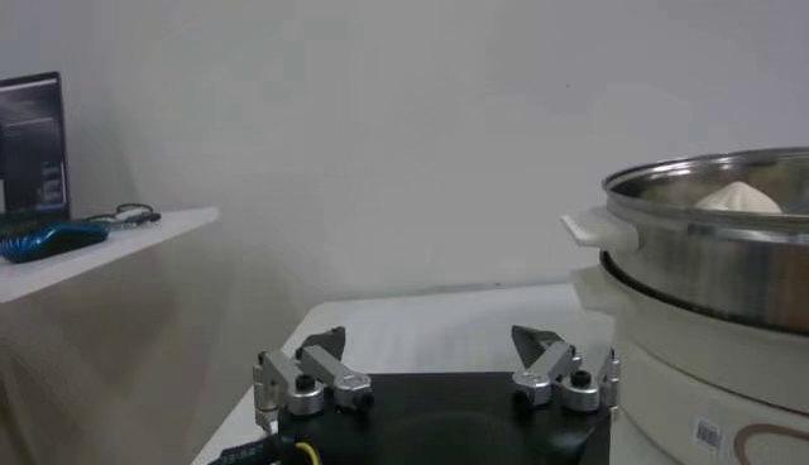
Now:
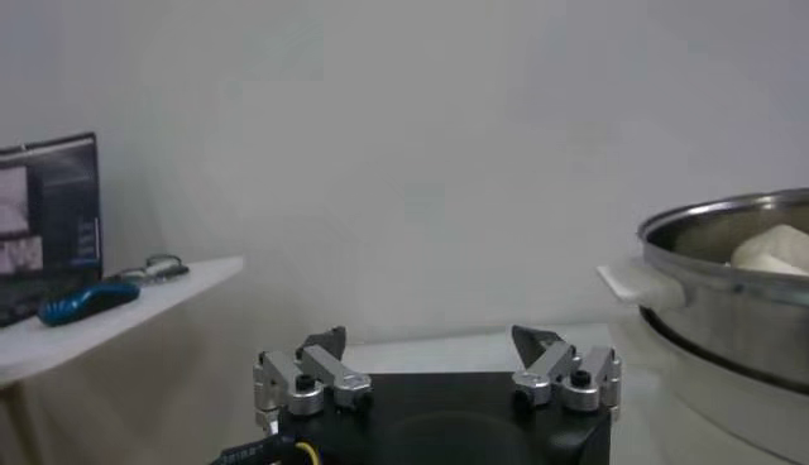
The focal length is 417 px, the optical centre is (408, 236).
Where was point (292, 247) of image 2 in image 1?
[268, 200]
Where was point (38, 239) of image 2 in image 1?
[1, 182]
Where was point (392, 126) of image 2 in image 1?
[372, 80]
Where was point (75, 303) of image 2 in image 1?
[38, 241]
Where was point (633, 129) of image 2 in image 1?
[611, 92]
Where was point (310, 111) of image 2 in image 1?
[288, 61]
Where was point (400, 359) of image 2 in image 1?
[372, 313]
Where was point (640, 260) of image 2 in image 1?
[603, 210]
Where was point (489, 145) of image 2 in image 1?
[469, 103]
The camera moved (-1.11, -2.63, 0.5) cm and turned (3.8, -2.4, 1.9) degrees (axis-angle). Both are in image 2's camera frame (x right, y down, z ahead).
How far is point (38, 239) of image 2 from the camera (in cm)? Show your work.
In image 1: (1, 182)
Lens distortion: small
Corrected for the turn = (1, 182) rotated by (-3.8, 2.4, -1.9) degrees = (35, 224)
Shift in y = 224 - 239 = -15 px
Pixels from centre = 224 - 236 = -12 px
Depth = (focal length × move down - pixels from centre × move ahead) / shift = (417 × (-2.63) - (-12) × 0.5) / (-15) = (-1096.71 - (-6)) / (-15) = -1090.71 / (-15) = 72.7 cm
